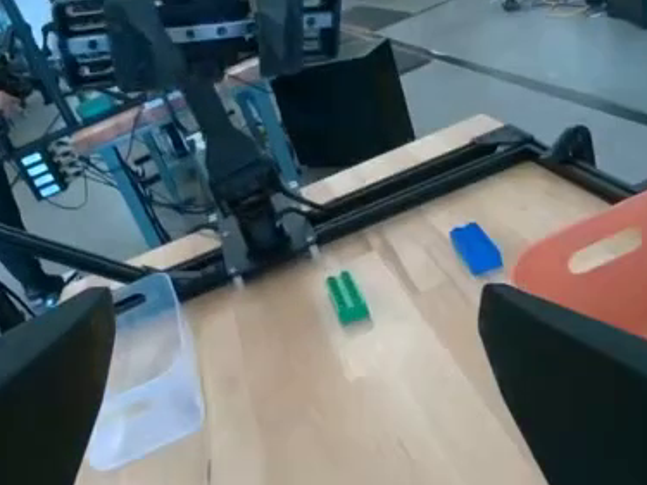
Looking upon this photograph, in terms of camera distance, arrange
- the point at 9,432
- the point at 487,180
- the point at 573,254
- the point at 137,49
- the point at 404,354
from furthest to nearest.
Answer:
the point at 487,180, the point at 404,354, the point at 573,254, the point at 137,49, the point at 9,432

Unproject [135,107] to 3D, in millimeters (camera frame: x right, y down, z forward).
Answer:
(-650, -466, 1844)

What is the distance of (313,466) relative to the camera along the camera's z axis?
0.47 metres

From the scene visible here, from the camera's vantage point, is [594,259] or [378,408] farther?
[378,408]

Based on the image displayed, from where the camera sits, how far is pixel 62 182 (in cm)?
189.9

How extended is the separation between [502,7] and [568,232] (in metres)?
4.36

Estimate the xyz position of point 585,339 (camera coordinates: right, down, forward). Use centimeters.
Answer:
(3.7, 1.4, 8.5)

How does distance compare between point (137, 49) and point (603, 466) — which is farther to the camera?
point (137, 49)

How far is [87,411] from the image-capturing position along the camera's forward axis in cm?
8.7

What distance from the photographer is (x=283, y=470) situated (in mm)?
469

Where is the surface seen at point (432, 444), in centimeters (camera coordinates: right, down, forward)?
(8.2, 15.5, 45.2)

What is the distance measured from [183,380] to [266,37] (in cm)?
33.2

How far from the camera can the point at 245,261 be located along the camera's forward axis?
721 mm

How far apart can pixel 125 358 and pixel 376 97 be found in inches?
79.64

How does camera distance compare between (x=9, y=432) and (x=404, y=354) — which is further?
(x=404, y=354)

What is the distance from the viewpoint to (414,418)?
478mm

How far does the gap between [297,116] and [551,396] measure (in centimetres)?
261.1

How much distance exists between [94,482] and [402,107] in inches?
93.57

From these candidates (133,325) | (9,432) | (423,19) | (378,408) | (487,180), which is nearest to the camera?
(9,432)

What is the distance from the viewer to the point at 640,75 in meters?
2.69

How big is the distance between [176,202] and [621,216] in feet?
7.13

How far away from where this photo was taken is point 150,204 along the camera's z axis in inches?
79.85

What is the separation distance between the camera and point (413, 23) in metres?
4.72
